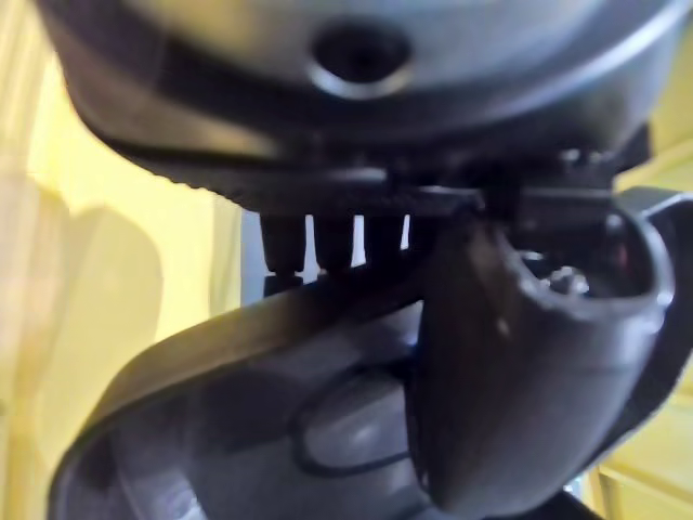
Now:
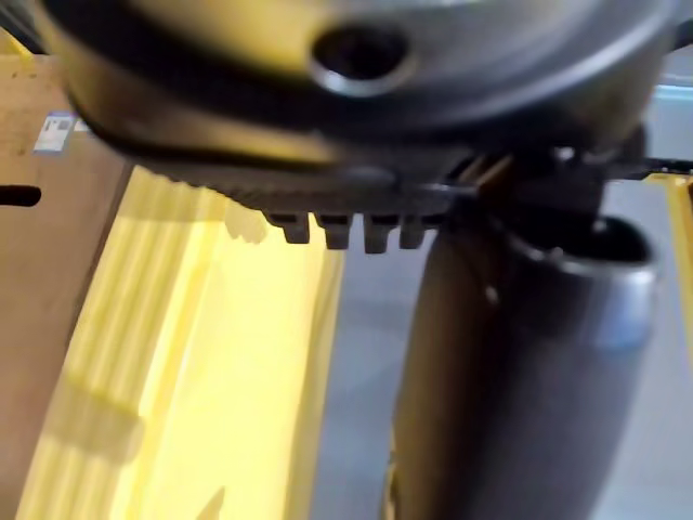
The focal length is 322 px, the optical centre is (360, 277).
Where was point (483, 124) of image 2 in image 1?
on the gripper
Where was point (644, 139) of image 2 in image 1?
on the gripper
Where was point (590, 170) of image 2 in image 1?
on the gripper
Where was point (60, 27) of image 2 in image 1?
on the gripper
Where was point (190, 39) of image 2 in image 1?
on the gripper
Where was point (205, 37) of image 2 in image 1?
on the gripper
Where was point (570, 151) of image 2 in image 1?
on the gripper
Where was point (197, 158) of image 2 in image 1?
on the gripper
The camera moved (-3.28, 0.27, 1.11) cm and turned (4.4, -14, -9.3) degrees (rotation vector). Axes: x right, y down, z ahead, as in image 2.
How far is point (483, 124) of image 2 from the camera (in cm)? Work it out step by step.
Match in image 1: it moves with the camera, so can't triangulate
Depth by eye ≈ 4.8 cm
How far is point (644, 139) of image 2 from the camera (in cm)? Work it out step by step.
Match in image 1: it moves with the camera, so can't triangulate
Depth by eye ≈ 5.8 cm
